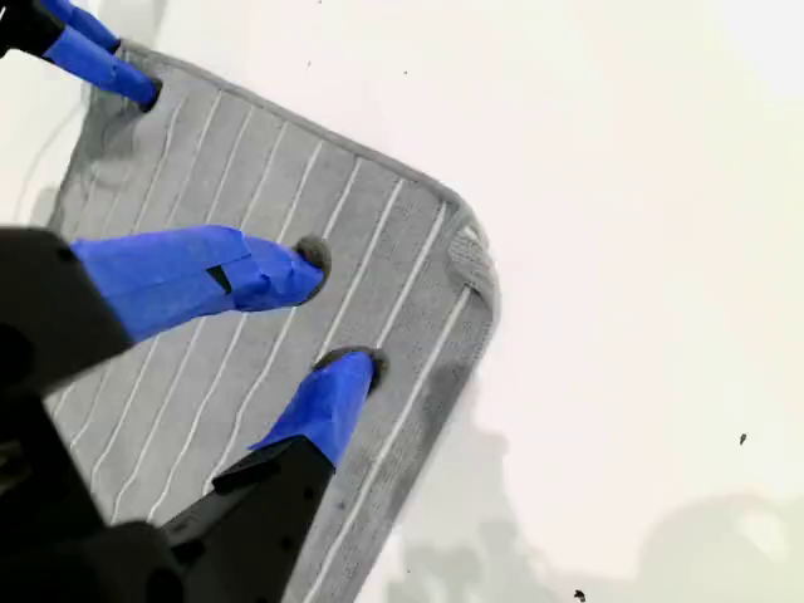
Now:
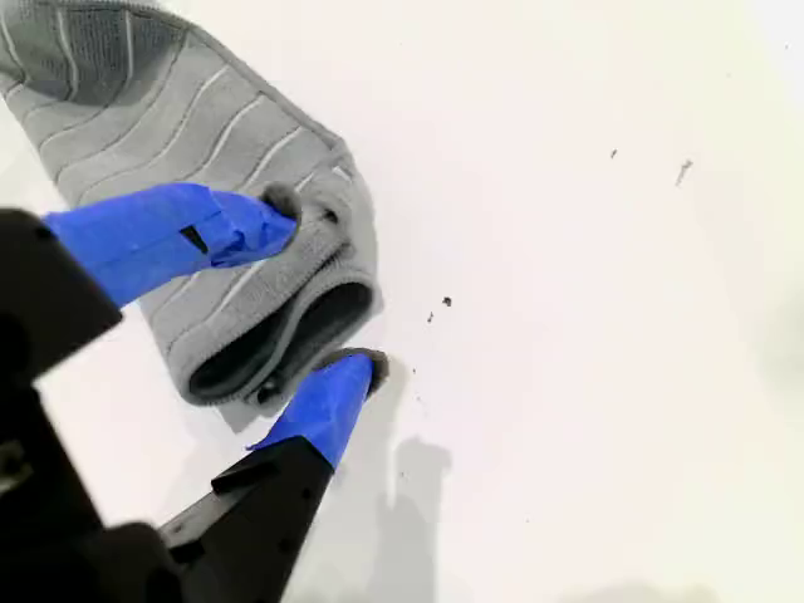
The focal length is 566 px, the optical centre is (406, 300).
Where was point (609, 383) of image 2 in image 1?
out of view
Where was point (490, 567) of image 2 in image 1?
out of view
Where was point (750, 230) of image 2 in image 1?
out of view
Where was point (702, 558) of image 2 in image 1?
out of view
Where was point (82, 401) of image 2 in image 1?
out of view
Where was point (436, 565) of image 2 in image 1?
out of view
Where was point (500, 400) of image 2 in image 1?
out of view
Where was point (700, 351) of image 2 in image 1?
out of view
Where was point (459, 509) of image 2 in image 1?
out of view
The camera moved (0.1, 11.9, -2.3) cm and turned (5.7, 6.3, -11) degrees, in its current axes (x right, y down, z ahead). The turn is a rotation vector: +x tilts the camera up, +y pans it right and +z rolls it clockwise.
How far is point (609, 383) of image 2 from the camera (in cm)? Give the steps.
In image 1: out of view, so can't triangulate
Estimated depth ≈ 18.5 cm
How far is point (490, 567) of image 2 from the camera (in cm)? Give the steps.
In image 1: out of view, so can't triangulate
Estimated depth ≈ 18.3 cm
